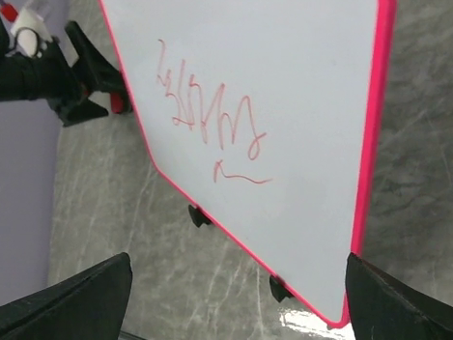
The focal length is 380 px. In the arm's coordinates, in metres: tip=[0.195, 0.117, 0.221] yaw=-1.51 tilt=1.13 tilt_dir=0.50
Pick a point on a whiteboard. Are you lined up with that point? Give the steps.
Whiteboard: at (256, 82)
Where the gripper would land if it went straight down: (426, 255)
Gap right in the image ≈ -0.049 m
Gap up in the image ≈ 0.111 m
Image right, in the arm's axes = (cos(yaw), sin(yaw)) = (cos(-1.51), sin(-1.51)) = (0.061, -0.998)
Image up, in the arm's axes = (-sin(yaw), cos(yaw)) = (0.998, 0.061)
Move = gap right × image right + gap up × image up = -0.049 × (0.061, -0.998) + 0.111 × (0.998, 0.061) = (0.108, 0.056) m
Target = tip + move = (0.195, 0.117) + (0.108, 0.056) = (0.303, 0.173) m
Distance to move = √(0.108² + 0.056²) = 0.122 m
Lined up (within 0.02 m)? 0.122 ≥ 0.02, so no
